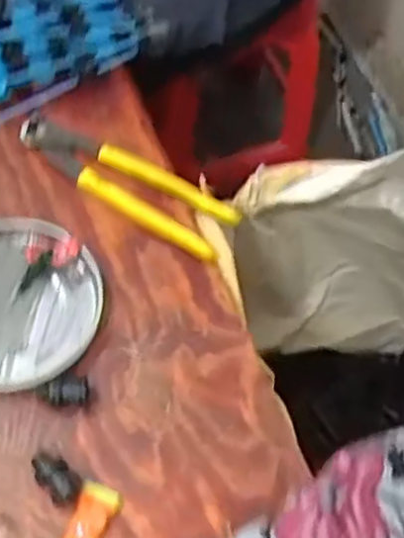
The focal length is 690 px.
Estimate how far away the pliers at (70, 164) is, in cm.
57.9
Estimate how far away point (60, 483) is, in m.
0.448
